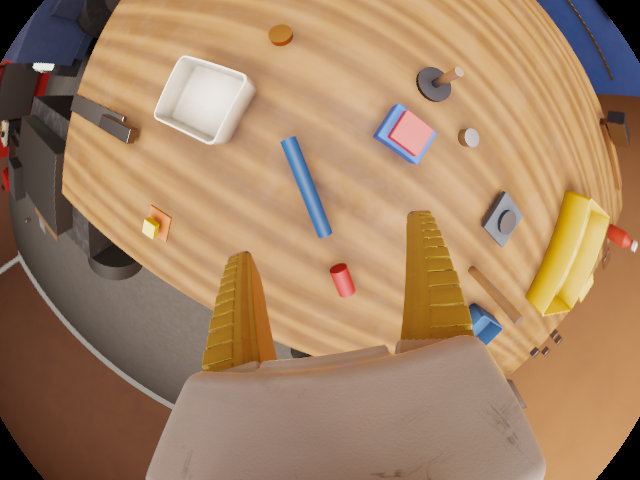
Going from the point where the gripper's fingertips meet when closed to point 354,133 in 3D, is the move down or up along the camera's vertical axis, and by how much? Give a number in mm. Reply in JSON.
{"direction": "up", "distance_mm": 136}

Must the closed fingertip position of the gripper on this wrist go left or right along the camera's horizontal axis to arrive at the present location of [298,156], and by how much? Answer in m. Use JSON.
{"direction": "left", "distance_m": 0.033}

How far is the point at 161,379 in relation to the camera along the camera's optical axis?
214.6 centimetres

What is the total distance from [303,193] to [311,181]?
0.02 m

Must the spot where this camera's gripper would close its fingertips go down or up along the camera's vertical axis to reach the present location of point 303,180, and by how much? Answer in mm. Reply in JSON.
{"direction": "up", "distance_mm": 75}

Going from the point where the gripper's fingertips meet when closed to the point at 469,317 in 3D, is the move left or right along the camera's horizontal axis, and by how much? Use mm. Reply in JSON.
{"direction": "right", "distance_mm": 39}

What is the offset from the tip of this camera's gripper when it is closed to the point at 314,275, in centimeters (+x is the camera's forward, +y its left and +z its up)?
(15.8, 1.6, -4.7)

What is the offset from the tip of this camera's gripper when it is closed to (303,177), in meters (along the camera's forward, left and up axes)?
(0.082, 0.027, 0.079)

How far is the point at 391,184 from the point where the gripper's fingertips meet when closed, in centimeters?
15.4

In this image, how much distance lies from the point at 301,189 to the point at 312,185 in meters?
0.01

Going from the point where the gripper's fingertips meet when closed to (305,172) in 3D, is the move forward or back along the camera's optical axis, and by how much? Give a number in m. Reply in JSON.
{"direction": "forward", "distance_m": 0.082}

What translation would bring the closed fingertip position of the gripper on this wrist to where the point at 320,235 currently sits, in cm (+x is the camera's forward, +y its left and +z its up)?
(11.0, 0.7, 1.1)

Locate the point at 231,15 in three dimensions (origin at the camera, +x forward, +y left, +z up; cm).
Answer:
(17.3, 12.3, 31.3)

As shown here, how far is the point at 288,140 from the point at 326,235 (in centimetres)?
12.5

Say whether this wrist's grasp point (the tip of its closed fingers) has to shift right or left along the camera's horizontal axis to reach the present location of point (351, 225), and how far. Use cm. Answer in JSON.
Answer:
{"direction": "right", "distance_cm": 3.5}

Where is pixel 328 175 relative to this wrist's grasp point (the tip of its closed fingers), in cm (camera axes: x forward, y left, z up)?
(10.1, -0.3, 8.7)

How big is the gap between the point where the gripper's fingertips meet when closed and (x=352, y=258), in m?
0.15

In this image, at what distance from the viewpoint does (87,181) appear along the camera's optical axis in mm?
263

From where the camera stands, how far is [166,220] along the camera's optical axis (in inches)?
11.47

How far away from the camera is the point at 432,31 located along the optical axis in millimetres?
177
